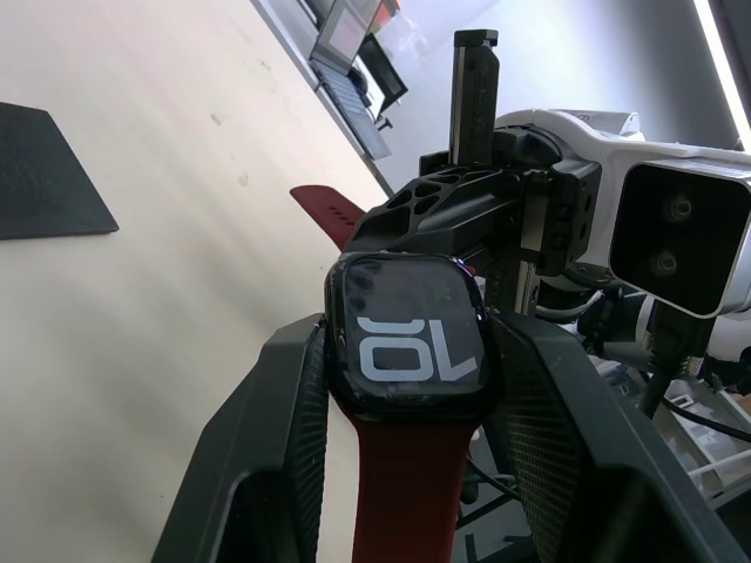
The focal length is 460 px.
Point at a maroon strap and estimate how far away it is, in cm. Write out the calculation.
Pixel: (411, 462)
Opposite edges: (359, 490), (460, 490)
Apparent size = 460 − 359 = 101 px
Actual size ≈ 2.0 cm
Distance = focal length × actual size ÷ apparent size = 460 × 2.0 ÷ 101 = 9.1 cm
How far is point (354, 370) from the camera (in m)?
0.084
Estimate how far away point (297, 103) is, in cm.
45.2
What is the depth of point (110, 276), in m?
0.159
